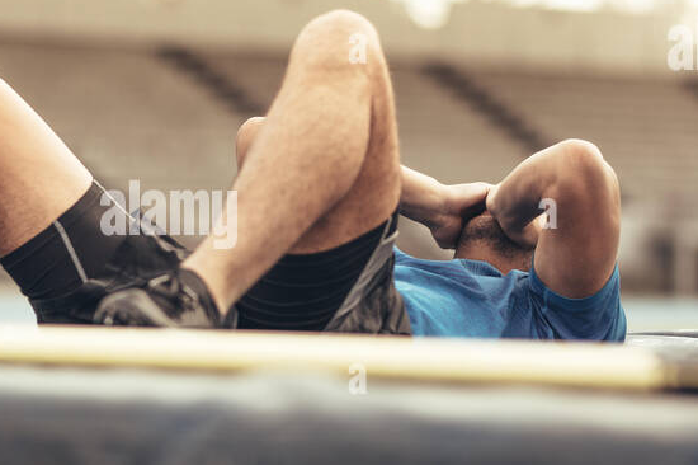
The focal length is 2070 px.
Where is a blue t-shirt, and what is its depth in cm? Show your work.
Location: (503, 303)
Edges: (399, 289), (626, 319)
Size in the image = sqrt((626 - 399)**2 + (319 - 289)**2) = 229 px
Real size ~ 34.8 cm
Distance from the camera = focal length * real size / size in the image = 2070 * 34.8 / 229 = 314.6 cm
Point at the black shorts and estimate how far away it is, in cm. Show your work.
Location: (151, 252)
Edges: (5, 256), (401, 297)
Size in the image = sqrt((401 - 5)**2 + (297 - 256)**2) = 398 px
Real size ~ 56.9 cm
Distance from the camera = focal length * real size / size in the image = 2070 * 56.9 / 398 = 295.9 cm
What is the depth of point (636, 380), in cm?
202.4
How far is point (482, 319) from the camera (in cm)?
313.4
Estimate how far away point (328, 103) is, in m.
2.699
